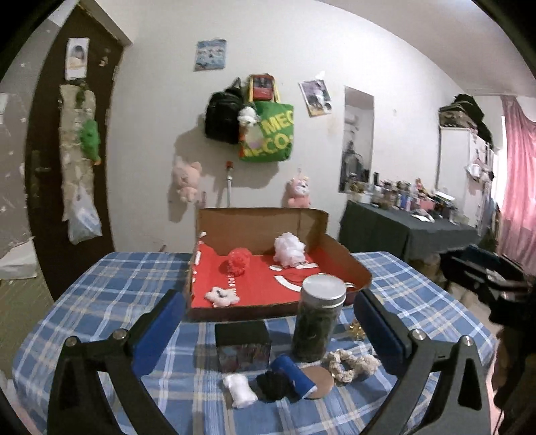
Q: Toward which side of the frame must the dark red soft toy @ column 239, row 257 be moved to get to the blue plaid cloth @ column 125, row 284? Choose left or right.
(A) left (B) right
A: (A) left
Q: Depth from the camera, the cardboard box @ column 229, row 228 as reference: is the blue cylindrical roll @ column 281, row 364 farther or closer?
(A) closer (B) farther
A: (A) closer
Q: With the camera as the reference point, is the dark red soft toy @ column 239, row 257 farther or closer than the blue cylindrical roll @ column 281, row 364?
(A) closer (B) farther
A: (B) farther
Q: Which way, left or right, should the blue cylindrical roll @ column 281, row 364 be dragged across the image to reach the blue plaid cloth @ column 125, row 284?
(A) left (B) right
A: (A) left
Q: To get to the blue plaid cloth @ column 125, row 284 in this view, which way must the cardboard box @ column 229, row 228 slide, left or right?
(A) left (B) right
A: (A) left
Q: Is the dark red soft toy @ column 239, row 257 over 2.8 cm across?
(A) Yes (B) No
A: (A) Yes
